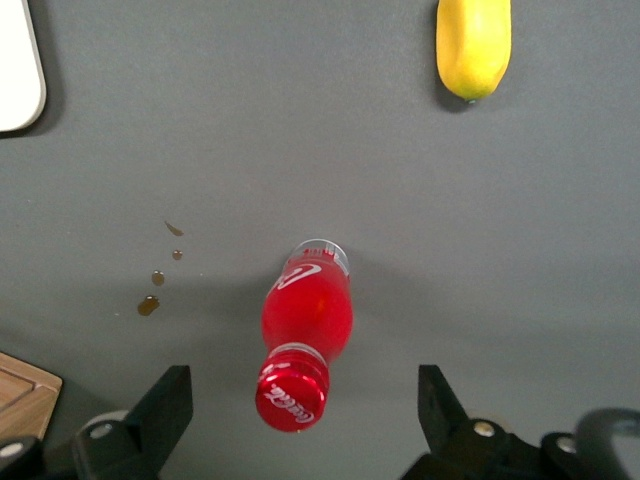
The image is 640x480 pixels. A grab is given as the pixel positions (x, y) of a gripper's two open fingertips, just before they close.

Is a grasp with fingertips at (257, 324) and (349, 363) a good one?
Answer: Yes

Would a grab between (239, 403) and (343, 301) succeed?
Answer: Yes

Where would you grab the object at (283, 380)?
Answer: [[243, 336], [356, 355]]

